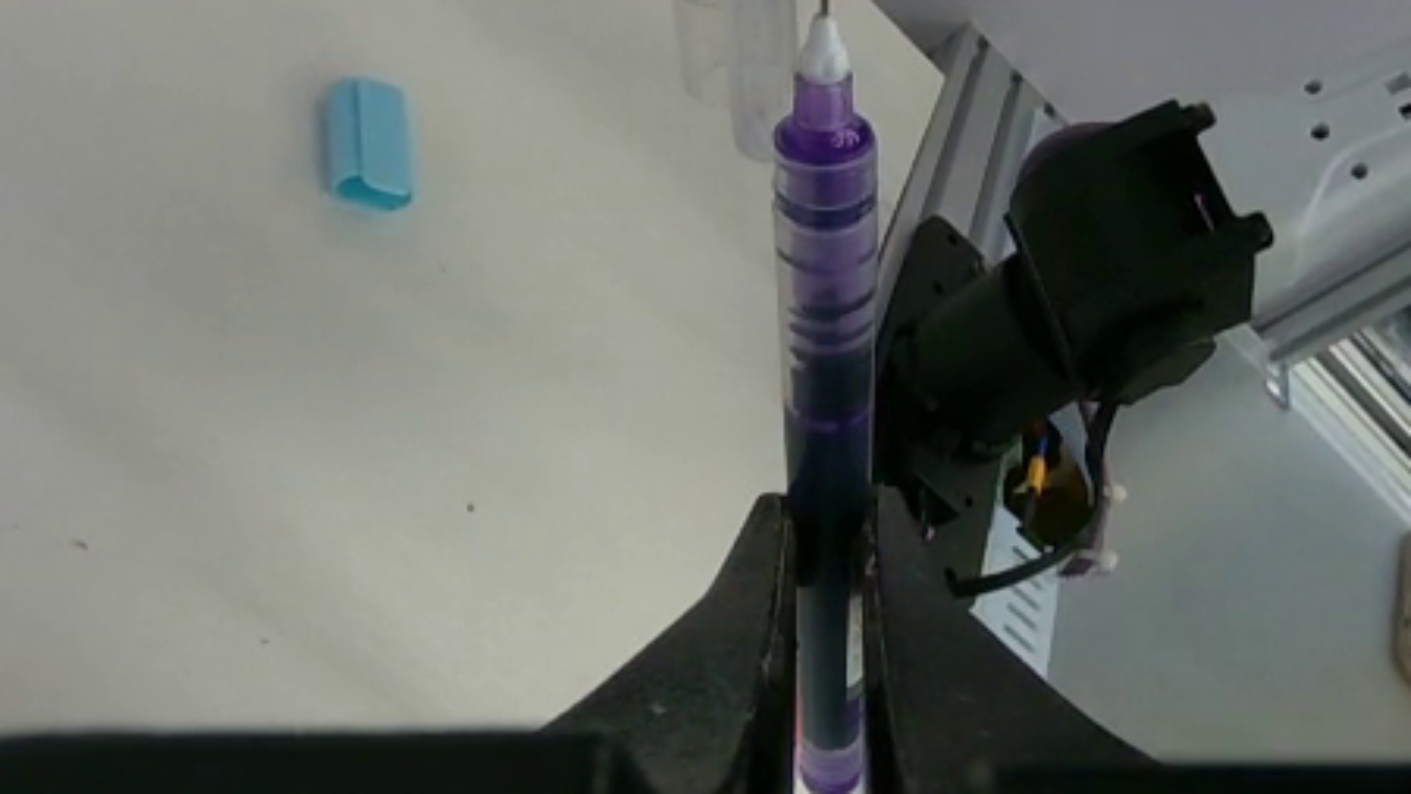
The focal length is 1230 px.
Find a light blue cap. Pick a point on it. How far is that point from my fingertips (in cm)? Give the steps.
Where the fingertips would meet: at (825, 521), depth ~ 14.9 cm
Light blue cap: at (371, 171), depth ~ 35.5 cm
Ahead = object depth - fingertip depth = 35.5 - 14.9 = 20.6 cm
Right of the fingertips ~ -13.4 cm
Down from the fingertips ~ -7.5 cm
Total distance = sqrt(ahead**2 + right**2 + down**2) = sqrt(20.6**2 + (-13.4)**2 + (-7.5)**2) = 25.7 cm
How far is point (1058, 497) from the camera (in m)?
0.54
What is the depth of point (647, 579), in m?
0.37
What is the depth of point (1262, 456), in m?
0.72
